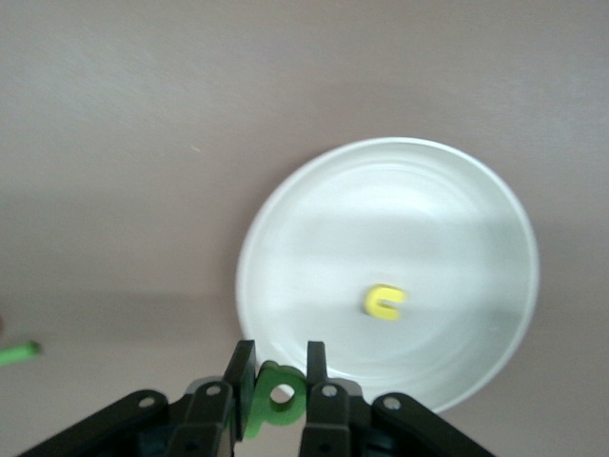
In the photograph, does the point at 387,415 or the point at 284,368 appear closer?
the point at 387,415

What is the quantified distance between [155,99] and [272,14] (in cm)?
9.2

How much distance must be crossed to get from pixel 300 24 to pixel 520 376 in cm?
30.1

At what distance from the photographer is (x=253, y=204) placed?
0.25 metres

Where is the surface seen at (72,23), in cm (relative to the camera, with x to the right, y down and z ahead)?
(-14.6, -12.9, 22.7)

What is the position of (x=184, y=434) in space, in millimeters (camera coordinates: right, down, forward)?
(-31, 51, 92)

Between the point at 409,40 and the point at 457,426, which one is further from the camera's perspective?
the point at 457,426

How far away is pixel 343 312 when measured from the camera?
262mm

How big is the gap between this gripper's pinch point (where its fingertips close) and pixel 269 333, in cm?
9.3

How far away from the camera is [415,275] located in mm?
259

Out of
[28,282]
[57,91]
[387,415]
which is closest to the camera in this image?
[387,415]

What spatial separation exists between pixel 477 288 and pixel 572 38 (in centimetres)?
17.7

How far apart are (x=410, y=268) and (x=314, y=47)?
161 millimetres

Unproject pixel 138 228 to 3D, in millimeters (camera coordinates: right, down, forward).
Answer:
(-116, -1, 252)

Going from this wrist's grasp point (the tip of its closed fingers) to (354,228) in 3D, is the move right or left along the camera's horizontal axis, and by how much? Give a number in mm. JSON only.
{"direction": "right", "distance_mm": 43}

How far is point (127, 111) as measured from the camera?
0.24 m

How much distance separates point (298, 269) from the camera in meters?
0.25

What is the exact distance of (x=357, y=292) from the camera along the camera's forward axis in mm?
260

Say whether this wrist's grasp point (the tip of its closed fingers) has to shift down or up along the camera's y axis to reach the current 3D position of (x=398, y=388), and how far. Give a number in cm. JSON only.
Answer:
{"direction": "down", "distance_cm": 5.8}

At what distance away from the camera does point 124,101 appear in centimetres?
23.6

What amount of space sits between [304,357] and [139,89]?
21.3 cm

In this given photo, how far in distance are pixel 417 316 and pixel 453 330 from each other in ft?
0.10

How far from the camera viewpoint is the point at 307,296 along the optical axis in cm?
25.8

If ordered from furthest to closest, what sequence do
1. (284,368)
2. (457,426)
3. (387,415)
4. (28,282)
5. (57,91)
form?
(457,426) > (28,282) > (57,91) > (284,368) > (387,415)

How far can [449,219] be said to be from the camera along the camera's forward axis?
0.25 m

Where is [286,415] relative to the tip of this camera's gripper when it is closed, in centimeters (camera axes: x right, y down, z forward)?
(0.3, 1.3, -2.0)

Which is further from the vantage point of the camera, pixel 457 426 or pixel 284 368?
pixel 457 426
